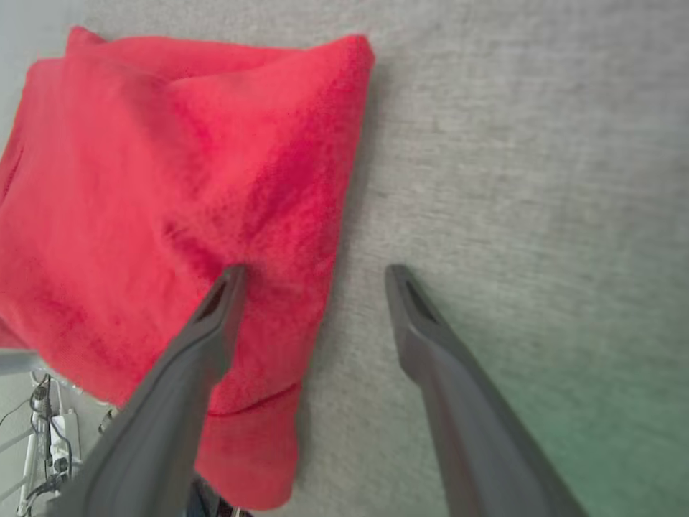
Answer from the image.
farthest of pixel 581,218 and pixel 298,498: pixel 298,498
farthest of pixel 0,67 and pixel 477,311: pixel 0,67
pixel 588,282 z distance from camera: 3.2 in
